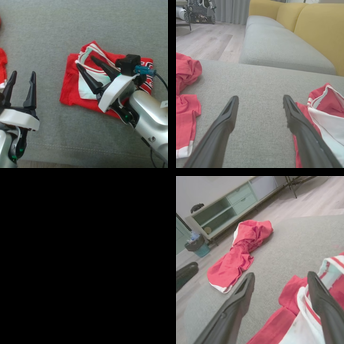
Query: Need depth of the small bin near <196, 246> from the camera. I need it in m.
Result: 1.83
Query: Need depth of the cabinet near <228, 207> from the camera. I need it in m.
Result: 2.03
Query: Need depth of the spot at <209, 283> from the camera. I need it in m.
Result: 0.42
